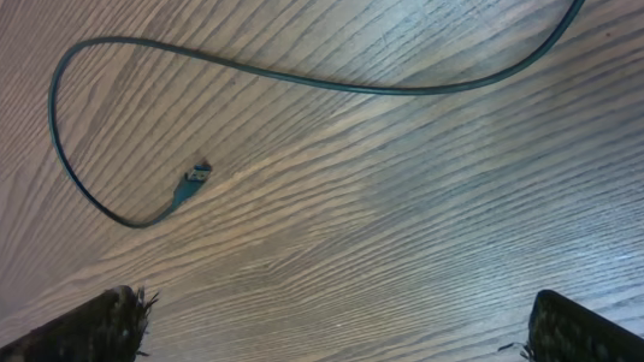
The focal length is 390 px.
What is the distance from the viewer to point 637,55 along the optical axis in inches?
6.49

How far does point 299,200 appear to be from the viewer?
10.90 inches

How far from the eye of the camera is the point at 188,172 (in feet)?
1.022

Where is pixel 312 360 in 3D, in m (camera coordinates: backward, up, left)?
(-0.341, -0.154, 0.008)

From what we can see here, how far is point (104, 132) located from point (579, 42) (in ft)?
1.129

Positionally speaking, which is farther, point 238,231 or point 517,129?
point 238,231

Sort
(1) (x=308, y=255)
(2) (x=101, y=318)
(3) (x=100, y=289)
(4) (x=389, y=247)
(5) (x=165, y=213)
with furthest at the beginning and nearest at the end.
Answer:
(3) (x=100, y=289), (5) (x=165, y=213), (1) (x=308, y=255), (4) (x=389, y=247), (2) (x=101, y=318)

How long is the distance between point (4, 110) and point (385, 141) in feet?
1.221

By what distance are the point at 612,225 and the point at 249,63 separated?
228 millimetres

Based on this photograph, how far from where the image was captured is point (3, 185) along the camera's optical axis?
436mm

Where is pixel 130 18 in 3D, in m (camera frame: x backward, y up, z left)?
(-0.275, 0.114, 0.134)

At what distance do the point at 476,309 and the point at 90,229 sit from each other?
1.190ft

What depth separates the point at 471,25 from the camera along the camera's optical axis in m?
0.188

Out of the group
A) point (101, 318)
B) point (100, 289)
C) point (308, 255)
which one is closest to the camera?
point (101, 318)

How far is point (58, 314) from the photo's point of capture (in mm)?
505

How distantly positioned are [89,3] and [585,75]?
1.060 feet

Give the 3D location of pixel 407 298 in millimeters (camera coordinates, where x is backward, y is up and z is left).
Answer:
(-272, -82, -60)

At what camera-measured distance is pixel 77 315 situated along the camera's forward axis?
7.6 cm

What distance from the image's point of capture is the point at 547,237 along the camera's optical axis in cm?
21.4

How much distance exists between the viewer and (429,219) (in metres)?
0.241

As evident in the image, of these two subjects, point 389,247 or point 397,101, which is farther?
point 389,247

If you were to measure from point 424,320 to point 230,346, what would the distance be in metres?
0.201
